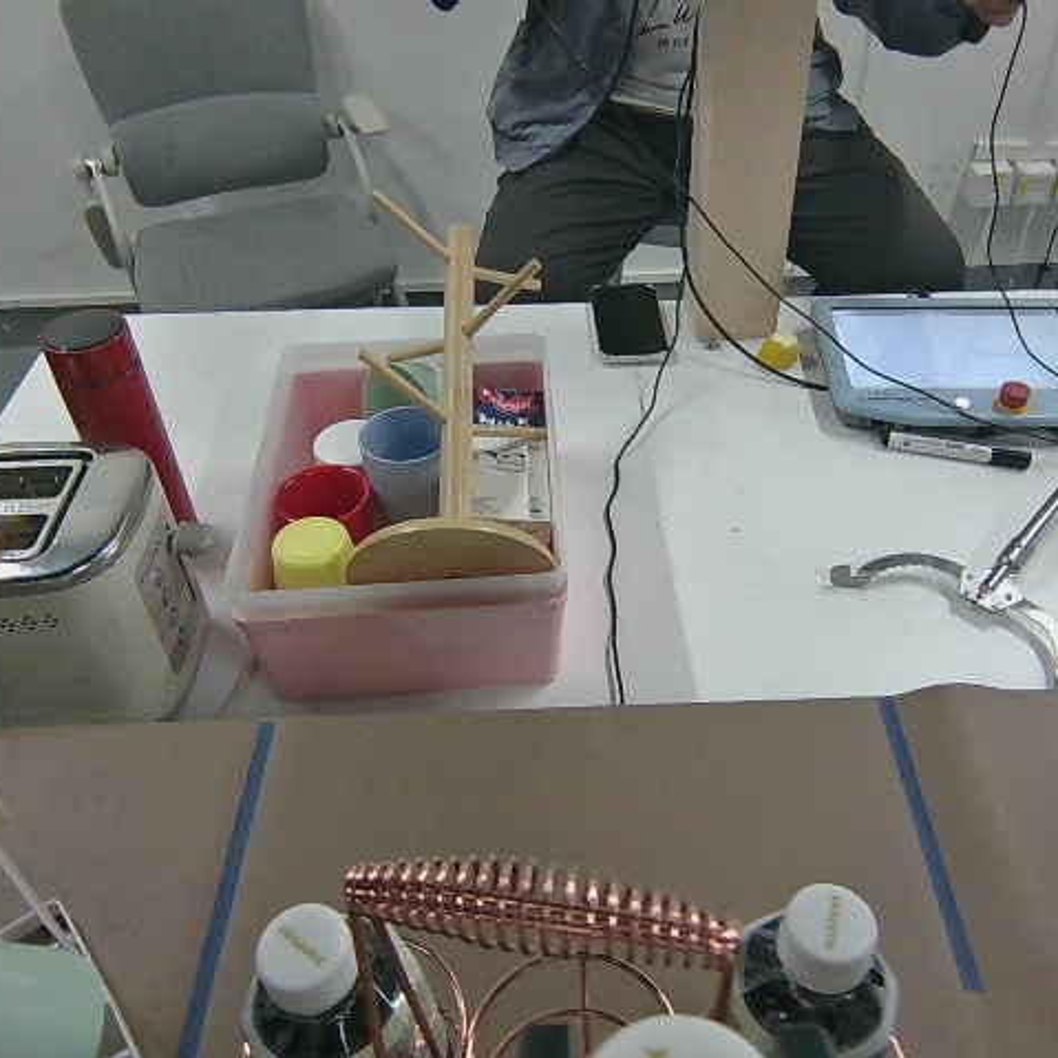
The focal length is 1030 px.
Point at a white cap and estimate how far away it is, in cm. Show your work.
Pixel: (827, 939)
Endpoints: (811, 989), (845, 888)
Span in pixels = sqrt((845 - 811)^2 + (989 - 888)^2) = 107 px
Actual span ≈ 3.4 cm
Depth = focal length * actual span / span in pixels = 1030 * 3.4 / 107 = 32.7 cm
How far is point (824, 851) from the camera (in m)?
0.591
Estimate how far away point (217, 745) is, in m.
0.644
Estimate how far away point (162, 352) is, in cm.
115.8
